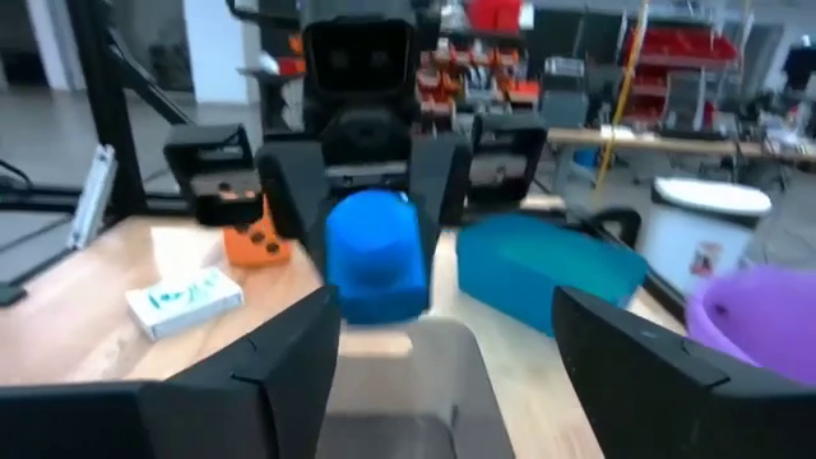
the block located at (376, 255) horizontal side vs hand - left
